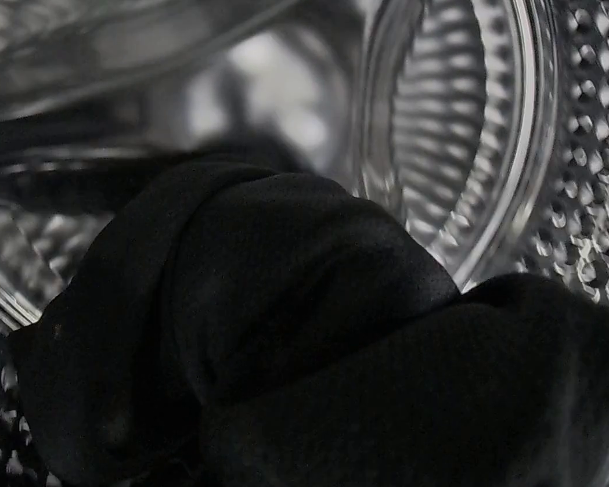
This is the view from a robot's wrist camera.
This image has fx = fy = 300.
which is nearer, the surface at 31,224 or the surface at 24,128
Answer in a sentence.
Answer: I'd say the surface at 24,128.
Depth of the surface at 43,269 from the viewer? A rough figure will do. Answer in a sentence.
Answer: It's roughly 16 centimetres from the lens.
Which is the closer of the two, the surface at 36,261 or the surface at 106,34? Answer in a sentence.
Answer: The surface at 106,34 is nearer.
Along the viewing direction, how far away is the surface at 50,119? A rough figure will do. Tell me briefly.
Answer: Close to 12 centimetres.
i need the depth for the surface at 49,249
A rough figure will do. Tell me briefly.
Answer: Roughly 16 centimetres.
